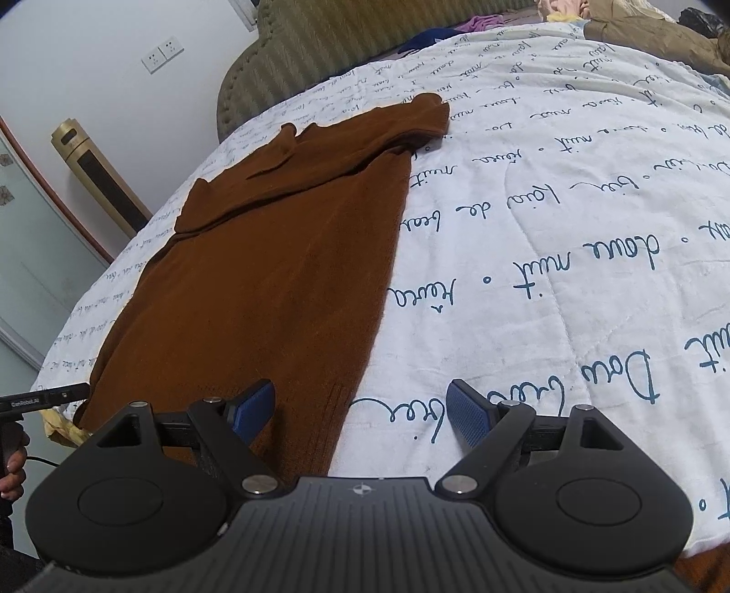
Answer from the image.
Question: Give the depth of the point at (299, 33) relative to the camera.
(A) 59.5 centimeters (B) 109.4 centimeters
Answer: B

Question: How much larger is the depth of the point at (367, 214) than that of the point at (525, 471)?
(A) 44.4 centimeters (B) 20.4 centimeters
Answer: B

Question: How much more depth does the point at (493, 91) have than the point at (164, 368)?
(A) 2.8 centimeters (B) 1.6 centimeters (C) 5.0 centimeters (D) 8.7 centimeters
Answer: D

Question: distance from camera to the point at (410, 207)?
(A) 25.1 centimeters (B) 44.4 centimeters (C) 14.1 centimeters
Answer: A

